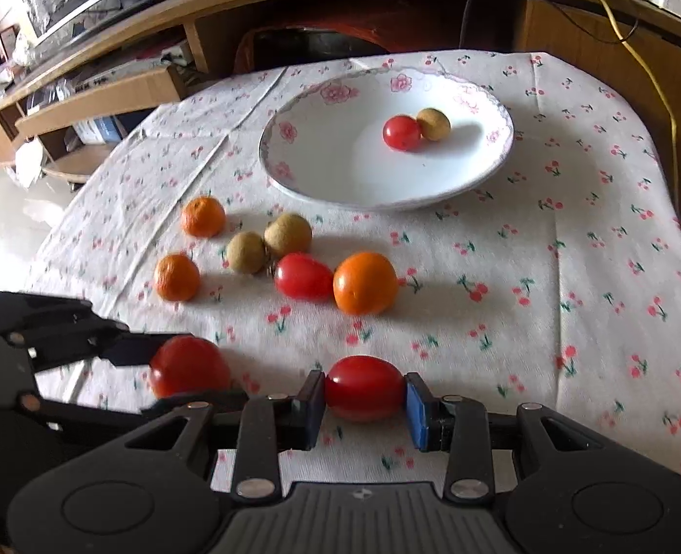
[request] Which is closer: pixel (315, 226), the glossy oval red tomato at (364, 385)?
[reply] glossy oval red tomato at (364, 385)
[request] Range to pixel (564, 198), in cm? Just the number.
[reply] 21.5
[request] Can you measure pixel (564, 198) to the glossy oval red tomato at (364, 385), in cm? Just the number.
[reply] 19.5
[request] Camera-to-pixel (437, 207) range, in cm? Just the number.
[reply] 23.1
